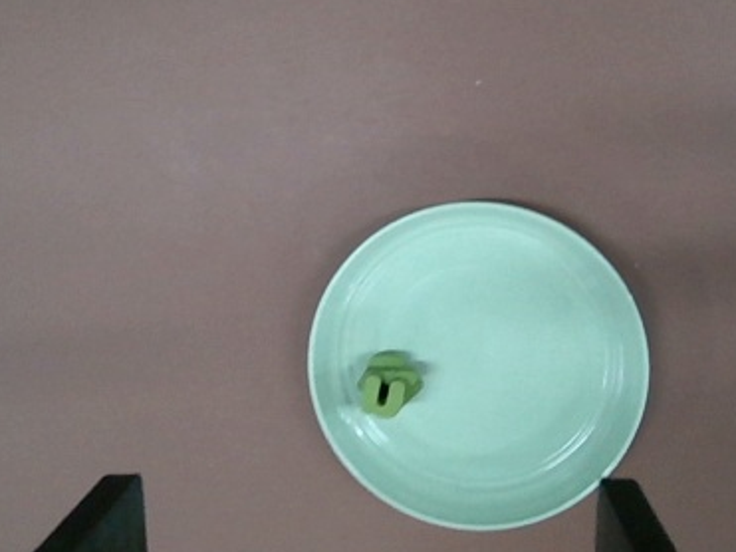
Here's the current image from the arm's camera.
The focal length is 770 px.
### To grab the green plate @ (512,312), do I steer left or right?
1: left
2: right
2

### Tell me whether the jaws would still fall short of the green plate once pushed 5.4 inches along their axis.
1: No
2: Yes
2

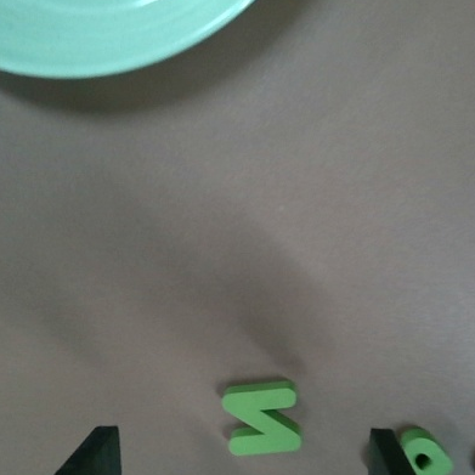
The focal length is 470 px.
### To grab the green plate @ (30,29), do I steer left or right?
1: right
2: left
2

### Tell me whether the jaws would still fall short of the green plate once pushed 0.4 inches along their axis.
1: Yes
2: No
1

